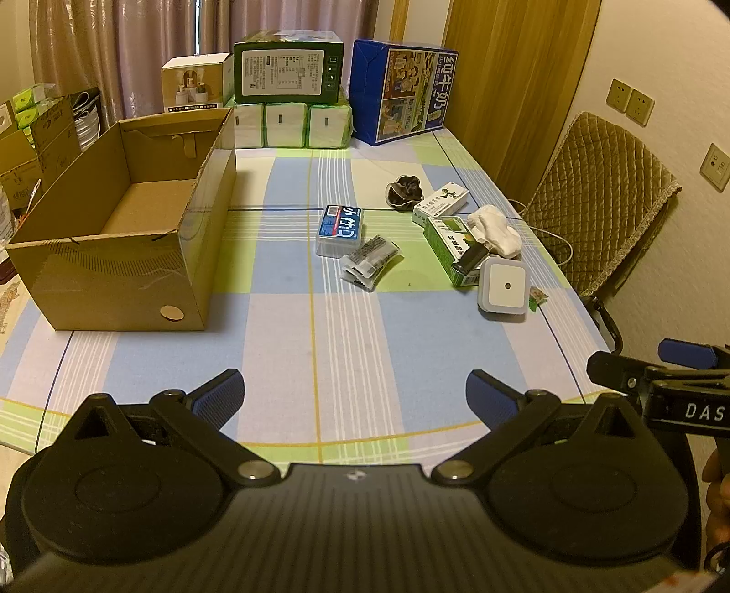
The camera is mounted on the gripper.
Q1. Depth to the point at (73, 252), please. (in m) Number only.
A1. 0.224

Q2. closer to camera: the point at (557, 298) or the point at (376, 77)?
A2. point at (557, 298)

Q3. Compute the depth of the point at (203, 195) in camera coordinates. (in m) Number only.
A3. 0.319

Q4. How far off is the point at (467, 27) from whoever took this picture (m)? Number only.
A4. 0.659

